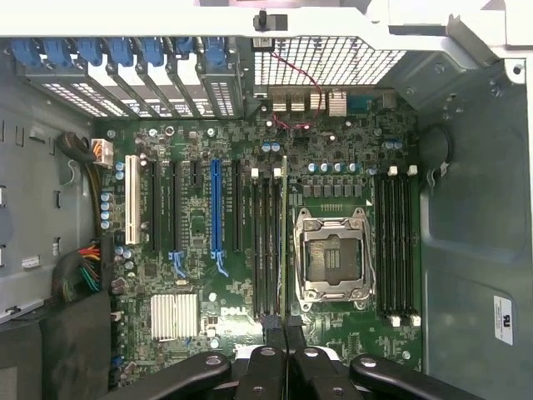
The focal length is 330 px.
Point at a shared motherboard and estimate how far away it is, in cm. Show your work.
Location: (241, 221)
Endpoints: (115, 250), (418, 234)
Size in pixels = sqrt((418 - 115)^2 + (250 - 234)^2) = 303 px
Real size: about 30.4 cm
Depth = focal length * real size / size in pixels = 330 * 30.4 / 303 = 33.1 cm
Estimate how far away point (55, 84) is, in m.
0.236
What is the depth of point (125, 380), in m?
0.320
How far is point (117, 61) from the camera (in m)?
0.216
